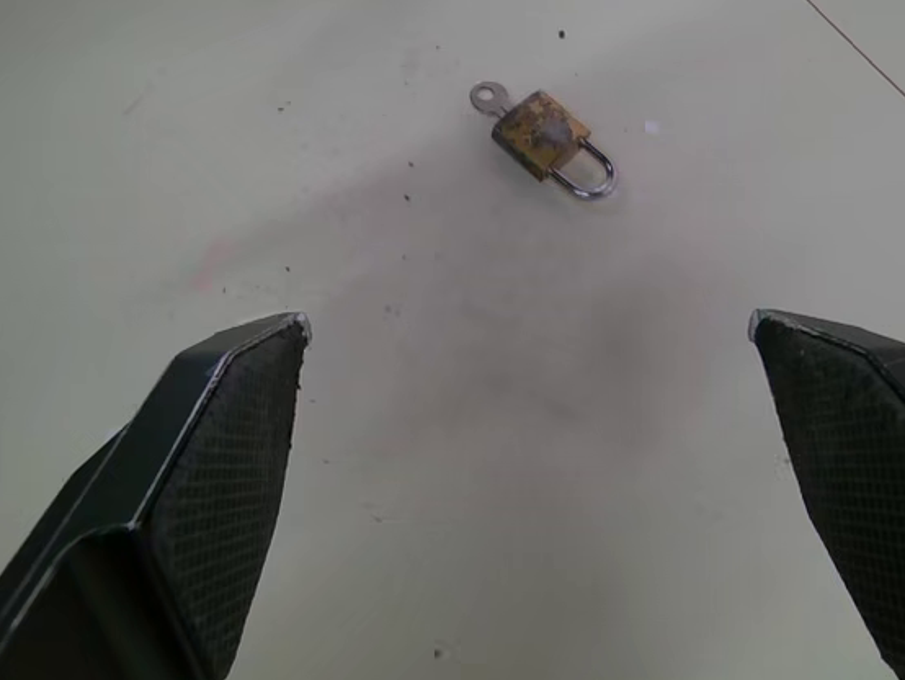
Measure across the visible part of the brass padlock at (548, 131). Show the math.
True size ≈ 2.2 cm
Endpoints: (521, 162), (567, 112)
Size in pixels = √((567 − 521)² + (162 − 112)²) = 68 px
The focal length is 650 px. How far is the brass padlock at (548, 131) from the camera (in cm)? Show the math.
Depth = focal length × true size / size in pixels = 650 × 2.2 / 68 = 21.0 cm
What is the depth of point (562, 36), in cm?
23.2
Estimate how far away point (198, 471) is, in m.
0.065
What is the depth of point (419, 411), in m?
0.162
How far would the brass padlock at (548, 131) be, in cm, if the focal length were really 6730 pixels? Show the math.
Depth = focal length × true size / size in pixels = 6730 × 2.2 / 68 = 217.7 cm
